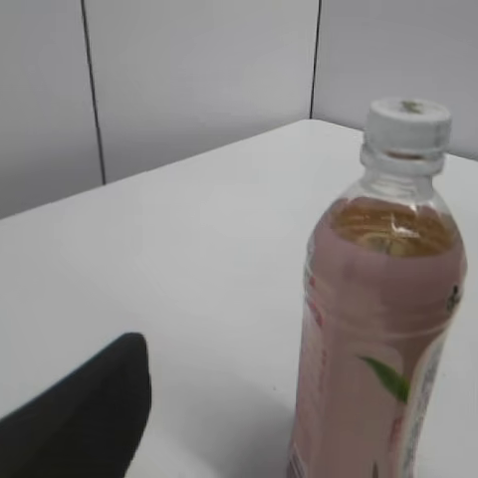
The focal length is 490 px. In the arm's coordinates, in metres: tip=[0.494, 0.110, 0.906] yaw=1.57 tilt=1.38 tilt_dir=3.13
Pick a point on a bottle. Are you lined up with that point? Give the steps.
Bottle: at (380, 330)
Going straight down, the gripper lands: below the picture
Gap right in the picture: about 0.026 m
Gap up in the picture: about 0.047 m
Picture right, in the arm's axes = (cos(yaw), sin(yaw)) = (cos(1.57), sin(1.57)) = (0.001, 1.000)
Picture up, in the arm's axes = (-sin(yaw), cos(yaw)) = (-1.000, 0.001)
Move = gap right * picture right + gap up * picture up = 0.026 * (0.001, 1.000) + 0.047 * (-1.000, 0.001) = (-0.047, 0.026) m
Target = tip + move = (0.494, 0.110) + (-0.047, 0.026) = (0.447, 0.136) m
Length of the move = sqrt((-0.047)^2 + 0.026^2) = 0.054 m
Lined up (within 0.02 m)? 0.054 >= 0.02, so no
